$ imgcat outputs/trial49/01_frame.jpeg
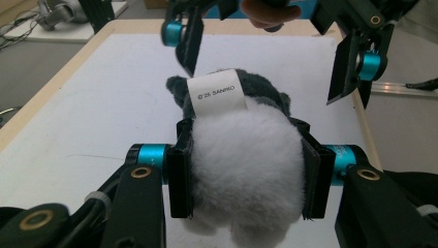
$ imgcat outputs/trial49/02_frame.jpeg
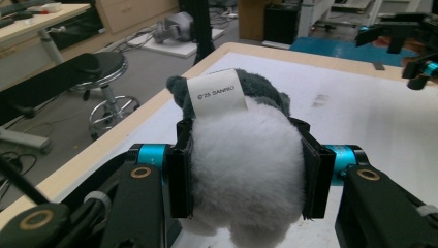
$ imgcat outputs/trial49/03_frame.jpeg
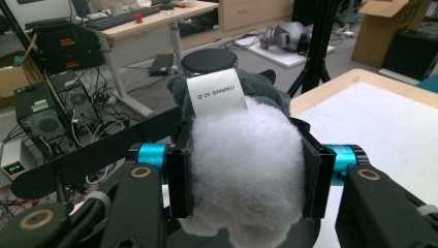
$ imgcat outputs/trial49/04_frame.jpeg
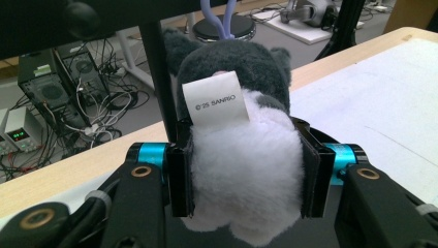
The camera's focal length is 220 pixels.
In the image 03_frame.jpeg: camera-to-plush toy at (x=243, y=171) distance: 77 mm
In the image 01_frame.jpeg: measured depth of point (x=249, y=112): 90 mm
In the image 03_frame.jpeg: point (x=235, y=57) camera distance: 1222 mm
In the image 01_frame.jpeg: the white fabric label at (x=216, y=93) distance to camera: 91 mm
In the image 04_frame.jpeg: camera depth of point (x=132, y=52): 1986 mm
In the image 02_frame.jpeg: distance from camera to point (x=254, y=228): 79 mm
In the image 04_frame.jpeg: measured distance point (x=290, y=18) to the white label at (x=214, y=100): 2394 mm
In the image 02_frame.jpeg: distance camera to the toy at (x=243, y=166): 77 mm
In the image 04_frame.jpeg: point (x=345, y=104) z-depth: 316 mm
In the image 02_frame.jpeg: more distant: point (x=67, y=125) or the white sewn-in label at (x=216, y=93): point (x=67, y=125)
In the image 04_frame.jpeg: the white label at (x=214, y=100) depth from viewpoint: 85 mm
